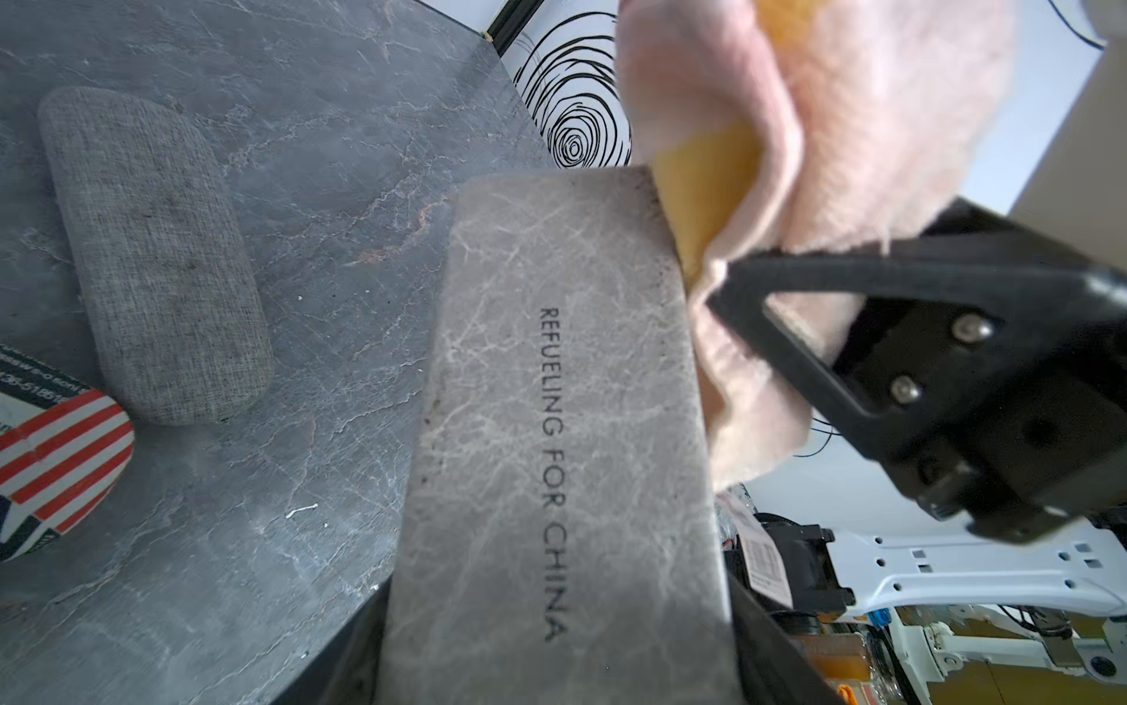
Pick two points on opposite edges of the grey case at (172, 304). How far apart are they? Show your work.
Actual size ≈ 15.9 cm
Edge pixels: (118, 93), (202, 421)
Apparent size = √((202 − 118)² + (421 − 93)²) = 339 px
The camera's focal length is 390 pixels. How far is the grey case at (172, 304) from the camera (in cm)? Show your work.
Distance = focal length × actual size / apparent size = 390 × 15.9 / 339 = 18.3 cm
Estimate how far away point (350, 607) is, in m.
0.211
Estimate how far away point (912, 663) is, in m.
0.989
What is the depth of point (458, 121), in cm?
47.6
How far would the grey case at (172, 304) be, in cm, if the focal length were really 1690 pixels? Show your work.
Distance = focal length × actual size / apparent size = 1690 × 15.9 / 339 = 79.3 cm
